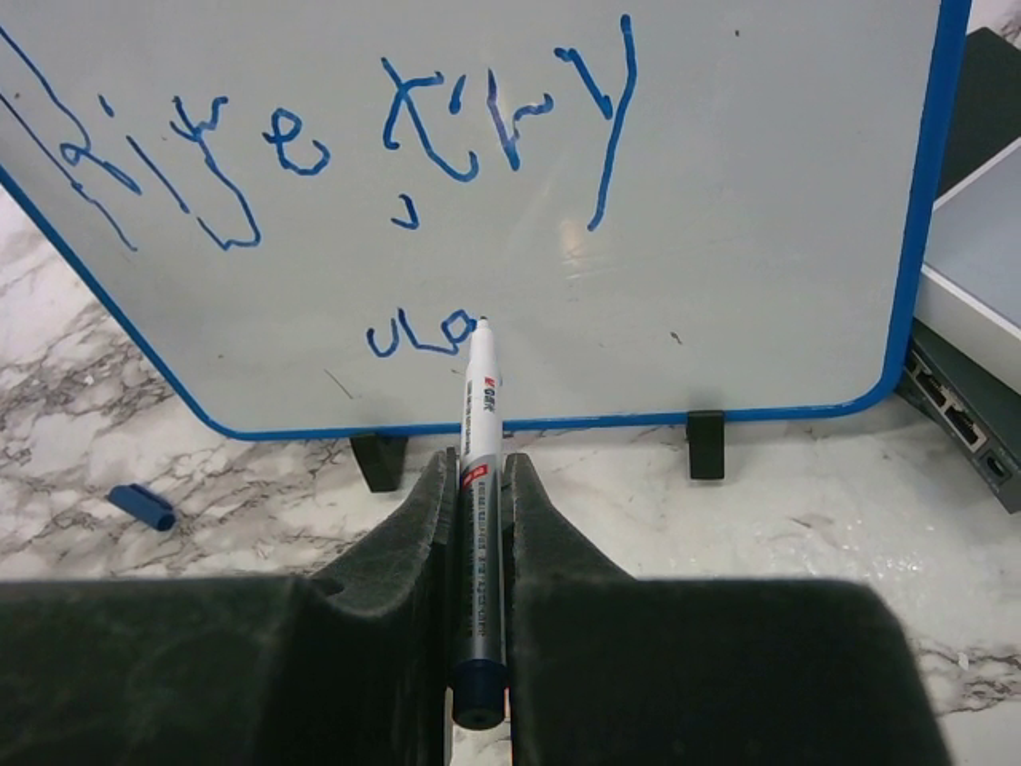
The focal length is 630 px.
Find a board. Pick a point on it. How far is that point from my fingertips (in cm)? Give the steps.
Where the fingertips would meet: pixel (490, 469), depth ~ 14.9 cm
Board: pixel (675, 195), depth ~ 18.3 cm
Ahead = object depth - fingertip depth = 18.3 - 14.9 = 3.4 cm
Right of the fingertips ~ 5.3 cm
Down from the fingertips ~ -7.6 cm
Distance = sqrt(ahead**2 + right**2 + down**2) = sqrt(3.4**2 + 5.3**2 + (-7.6)**2) = 9.9 cm
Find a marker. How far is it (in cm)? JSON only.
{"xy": [480, 655], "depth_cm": 9.4}
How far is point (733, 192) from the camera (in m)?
0.179
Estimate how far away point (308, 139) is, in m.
0.192
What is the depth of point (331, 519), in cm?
29.5
